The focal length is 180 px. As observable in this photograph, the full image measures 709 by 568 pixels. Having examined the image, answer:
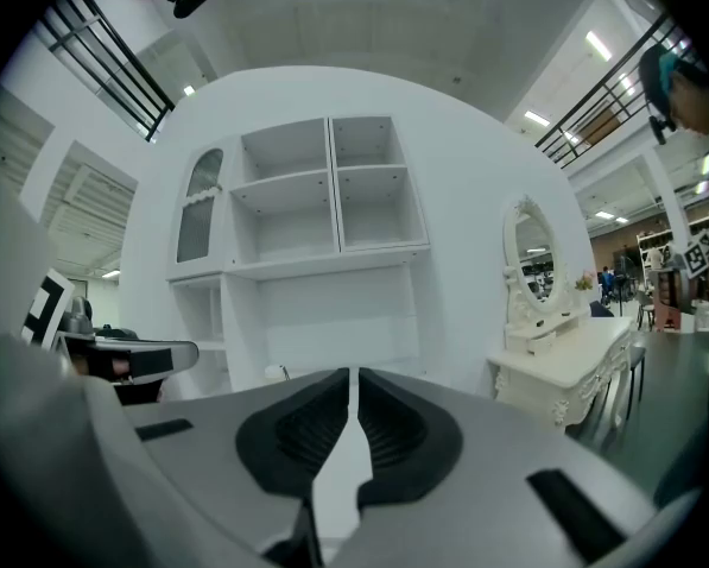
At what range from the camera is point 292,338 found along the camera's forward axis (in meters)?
0.76

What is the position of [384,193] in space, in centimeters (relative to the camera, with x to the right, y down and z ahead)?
(13.5, -41.1, 75.1)

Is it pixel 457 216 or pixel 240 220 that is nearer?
pixel 240 220

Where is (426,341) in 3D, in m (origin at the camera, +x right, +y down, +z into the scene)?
(0.288, 0.230, 0.670)

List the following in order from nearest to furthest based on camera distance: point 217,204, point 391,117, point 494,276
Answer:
1. point 217,204
2. point 391,117
3. point 494,276

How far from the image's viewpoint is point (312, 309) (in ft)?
2.55

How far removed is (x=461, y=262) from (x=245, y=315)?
101.0cm

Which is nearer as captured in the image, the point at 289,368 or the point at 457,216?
the point at 289,368

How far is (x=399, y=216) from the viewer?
2.507 feet

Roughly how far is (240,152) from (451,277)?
1.15 meters

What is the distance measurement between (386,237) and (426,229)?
270mm

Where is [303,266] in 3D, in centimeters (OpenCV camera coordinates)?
(-18.2, -6.1, 62.2)

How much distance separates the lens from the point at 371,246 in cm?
54.8

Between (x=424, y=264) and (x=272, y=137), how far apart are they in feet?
2.91

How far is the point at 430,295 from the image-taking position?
0.61 m

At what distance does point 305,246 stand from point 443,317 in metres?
0.64

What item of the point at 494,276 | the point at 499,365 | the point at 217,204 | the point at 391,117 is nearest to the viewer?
the point at 217,204

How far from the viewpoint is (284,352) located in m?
0.76

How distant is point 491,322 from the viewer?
79.3 centimetres

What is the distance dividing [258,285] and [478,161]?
1.49 metres

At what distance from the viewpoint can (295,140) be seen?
70.0 centimetres

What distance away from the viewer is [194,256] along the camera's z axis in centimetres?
53.0

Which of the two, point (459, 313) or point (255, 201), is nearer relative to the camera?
point (255, 201)
